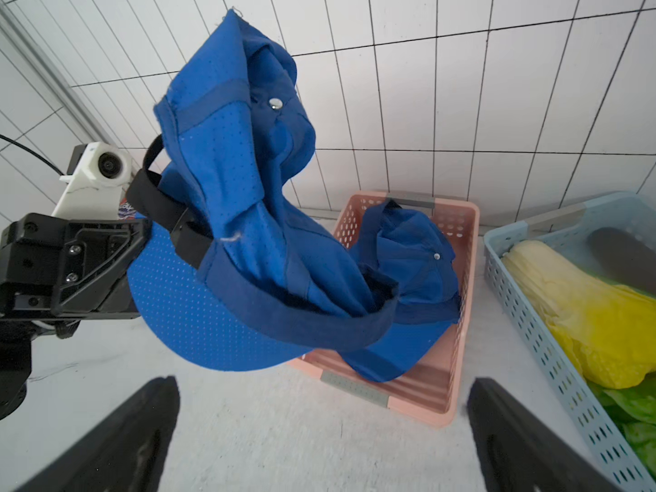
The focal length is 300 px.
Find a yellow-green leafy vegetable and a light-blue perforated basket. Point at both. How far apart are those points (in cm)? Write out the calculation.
Yellow-green leafy vegetable: pixel (605, 324), depth ≈ 31.1 cm
Light-blue perforated basket: pixel (506, 277), depth ≈ 39.0 cm
Offset across the image ≈ 6.1 cm
Depth offset = 39.0 - 31.1 = 7.9 cm
Distance = √(offset across the image² + depth offset²) = √(6.1² + 7.9²) = 10.0 cm
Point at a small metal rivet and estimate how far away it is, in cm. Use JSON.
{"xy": [275, 103], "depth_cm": 16.5}
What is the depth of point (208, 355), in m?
0.21
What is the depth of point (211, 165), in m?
0.14
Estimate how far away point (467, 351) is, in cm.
41.5
